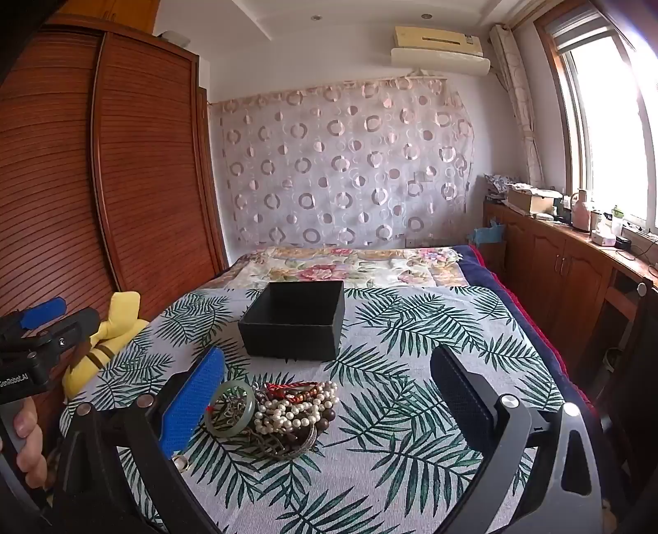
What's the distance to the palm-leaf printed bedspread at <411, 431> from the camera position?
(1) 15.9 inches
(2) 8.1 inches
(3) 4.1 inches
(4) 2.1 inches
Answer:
(2) 8.1 inches
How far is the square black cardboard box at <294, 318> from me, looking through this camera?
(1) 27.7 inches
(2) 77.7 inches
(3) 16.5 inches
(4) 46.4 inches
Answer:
(3) 16.5 inches
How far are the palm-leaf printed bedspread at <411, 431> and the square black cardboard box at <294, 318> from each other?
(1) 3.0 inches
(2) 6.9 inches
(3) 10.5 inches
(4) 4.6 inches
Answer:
(3) 10.5 inches
